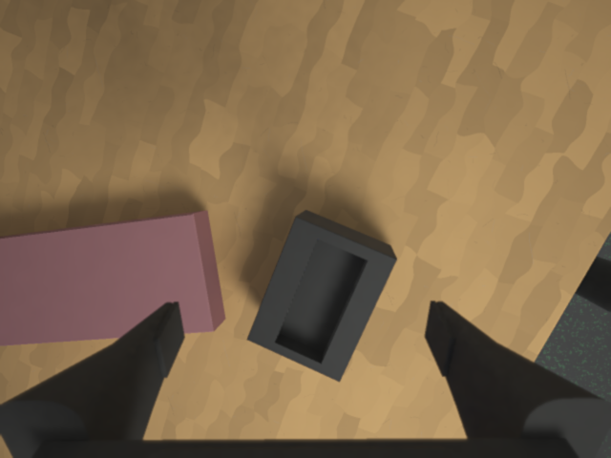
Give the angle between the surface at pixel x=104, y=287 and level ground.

0°.

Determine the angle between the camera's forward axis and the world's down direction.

12°.

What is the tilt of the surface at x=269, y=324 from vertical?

90°.

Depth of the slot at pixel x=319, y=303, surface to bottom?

0.5 inches.

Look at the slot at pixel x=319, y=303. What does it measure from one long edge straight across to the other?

1.2 inches.

